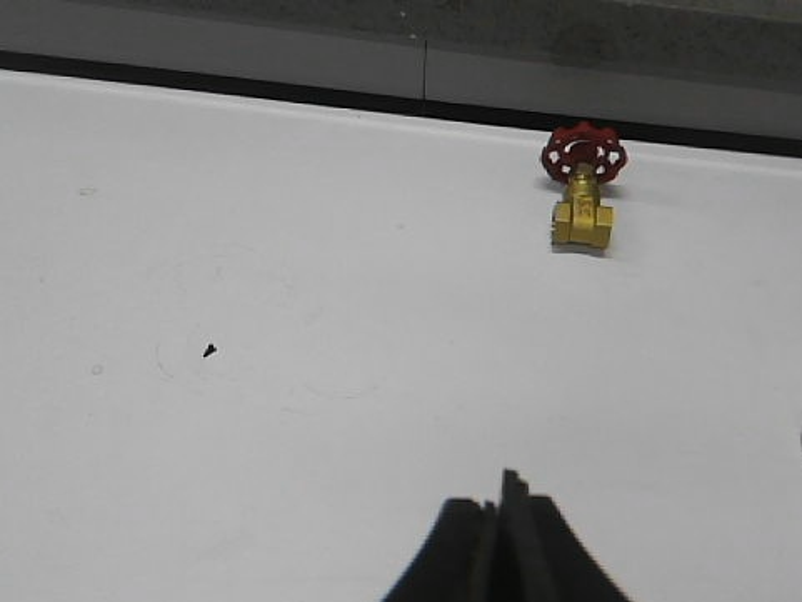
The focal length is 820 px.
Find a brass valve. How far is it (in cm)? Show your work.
Position in the image: (584, 157)
Opposite edges: (576, 242), (587, 122)
Size in the image = sqrt((587 - 576)^2 + (242 - 122)^2) = 121 px
Real size: about 7.1 cm
Depth = focal length * real size / size in the image = 820 * 7.1 / 121 = 48.1 cm
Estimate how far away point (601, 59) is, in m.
0.52
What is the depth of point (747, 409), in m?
0.42
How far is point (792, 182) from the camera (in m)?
0.55
